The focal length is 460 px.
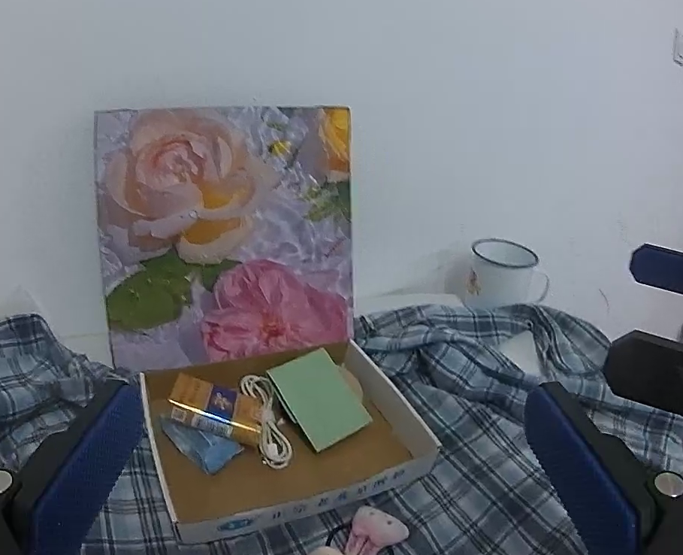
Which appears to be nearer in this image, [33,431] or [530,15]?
[33,431]

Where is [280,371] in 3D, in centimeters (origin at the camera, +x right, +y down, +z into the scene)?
(-6.0, 9.4, 45.4)

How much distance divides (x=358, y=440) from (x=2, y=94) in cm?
54.6

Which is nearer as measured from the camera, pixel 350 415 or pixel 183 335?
pixel 350 415

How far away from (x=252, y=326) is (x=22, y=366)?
27.2 cm

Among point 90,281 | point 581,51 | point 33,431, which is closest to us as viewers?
point 33,431

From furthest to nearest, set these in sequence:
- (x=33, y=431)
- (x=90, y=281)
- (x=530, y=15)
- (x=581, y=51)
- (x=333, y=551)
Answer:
(x=581, y=51), (x=530, y=15), (x=90, y=281), (x=33, y=431), (x=333, y=551)

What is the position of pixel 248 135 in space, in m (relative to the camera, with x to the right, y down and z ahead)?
(-0.105, -0.158, 0.496)

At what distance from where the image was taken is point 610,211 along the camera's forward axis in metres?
0.911

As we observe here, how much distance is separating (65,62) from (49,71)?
21 millimetres

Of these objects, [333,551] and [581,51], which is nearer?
[333,551]

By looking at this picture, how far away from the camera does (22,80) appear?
1.297 feet

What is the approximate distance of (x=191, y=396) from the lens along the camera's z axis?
389mm

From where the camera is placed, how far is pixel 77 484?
7.6 cm

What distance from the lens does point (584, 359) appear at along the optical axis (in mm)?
574

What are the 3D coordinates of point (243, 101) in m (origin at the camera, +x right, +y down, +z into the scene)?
(-0.118, -0.211, 0.521)

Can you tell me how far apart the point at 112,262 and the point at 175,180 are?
11.5 cm

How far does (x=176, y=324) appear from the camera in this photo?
19.76 inches

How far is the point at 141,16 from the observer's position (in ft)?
1.401

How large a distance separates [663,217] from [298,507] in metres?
1.195

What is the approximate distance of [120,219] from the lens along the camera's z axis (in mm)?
461

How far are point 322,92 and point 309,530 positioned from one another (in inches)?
19.58

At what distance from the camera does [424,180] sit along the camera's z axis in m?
0.681
